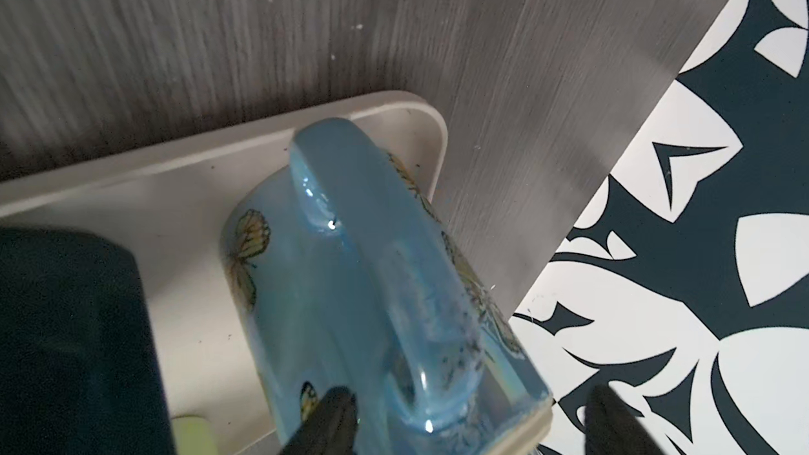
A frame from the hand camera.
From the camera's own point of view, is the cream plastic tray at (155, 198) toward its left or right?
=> left
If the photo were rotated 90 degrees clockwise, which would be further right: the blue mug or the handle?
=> the handle
